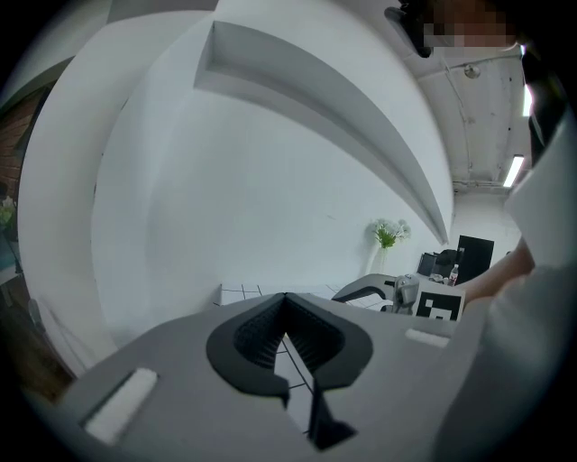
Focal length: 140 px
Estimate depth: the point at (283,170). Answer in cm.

about 40.4 cm

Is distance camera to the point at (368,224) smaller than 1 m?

yes

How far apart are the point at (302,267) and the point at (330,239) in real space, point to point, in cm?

about 15.7 cm

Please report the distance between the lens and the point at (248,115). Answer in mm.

about 330 mm

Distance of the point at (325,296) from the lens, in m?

about 0.444 m

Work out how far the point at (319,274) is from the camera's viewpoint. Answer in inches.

about 20.7 in

